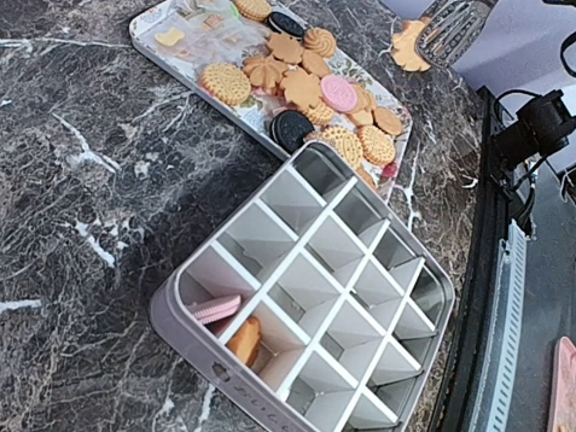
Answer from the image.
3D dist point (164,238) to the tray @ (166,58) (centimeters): 17
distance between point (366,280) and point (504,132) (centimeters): 47
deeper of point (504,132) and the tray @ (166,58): point (504,132)
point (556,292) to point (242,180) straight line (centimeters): 56
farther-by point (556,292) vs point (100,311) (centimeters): 35
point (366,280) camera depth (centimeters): 31
